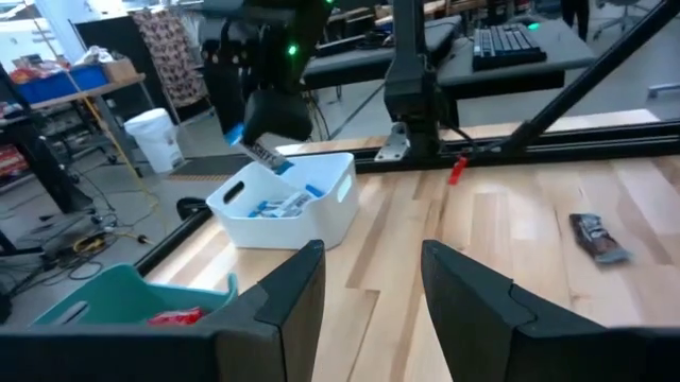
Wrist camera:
How far am I from the teal basket at (117, 298), measured at the fingertips? (in mm) Just the number. 399
In which direction and by how much should the end effector translate sideways to align with the white basket at (324, 171)? (in mm) Just the number. Count right as positive. -41
In the direction the gripper is pointing, how far off is the white basket at (324, 171)? (in mm) Just the number. 423
